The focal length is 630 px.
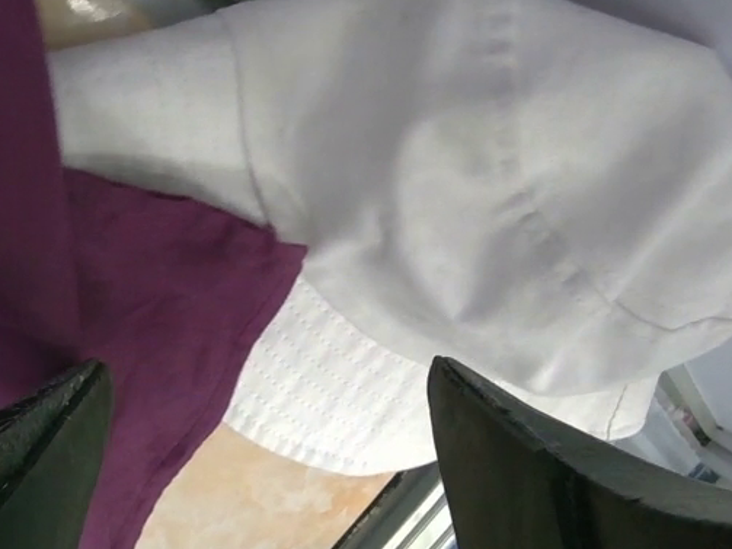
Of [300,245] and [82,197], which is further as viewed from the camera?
[300,245]

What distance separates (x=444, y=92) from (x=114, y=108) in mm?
80

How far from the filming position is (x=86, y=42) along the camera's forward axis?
5.79 inches

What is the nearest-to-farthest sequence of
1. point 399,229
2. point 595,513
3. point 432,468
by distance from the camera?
point 595,513, point 399,229, point 432,468

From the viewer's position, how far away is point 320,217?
0.595 feet

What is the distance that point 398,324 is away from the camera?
20.2cm

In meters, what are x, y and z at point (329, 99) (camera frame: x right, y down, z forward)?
(-0.010, -0.047, 0.169)

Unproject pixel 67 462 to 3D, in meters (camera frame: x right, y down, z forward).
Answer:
(-0.055, 0.035, 0.110)

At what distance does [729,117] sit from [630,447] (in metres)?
0.338

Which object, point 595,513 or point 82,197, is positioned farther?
point 82,197

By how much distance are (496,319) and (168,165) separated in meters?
0.099

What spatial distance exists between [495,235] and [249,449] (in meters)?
0.132

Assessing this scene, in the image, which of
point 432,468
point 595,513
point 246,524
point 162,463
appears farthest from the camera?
point 432,468

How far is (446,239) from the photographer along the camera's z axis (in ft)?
0.569

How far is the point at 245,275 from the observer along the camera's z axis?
17.8cm

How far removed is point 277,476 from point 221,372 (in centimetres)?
8.8

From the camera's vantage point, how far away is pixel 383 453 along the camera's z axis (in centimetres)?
25.5

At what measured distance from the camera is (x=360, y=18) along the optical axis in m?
0.165

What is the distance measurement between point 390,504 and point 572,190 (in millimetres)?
212

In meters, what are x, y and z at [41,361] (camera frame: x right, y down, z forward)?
(-0.077, 0.021, 0.141)

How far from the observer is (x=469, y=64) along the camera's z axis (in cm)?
16.0

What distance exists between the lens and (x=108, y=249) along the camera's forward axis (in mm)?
157

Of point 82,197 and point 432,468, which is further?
point 432,468
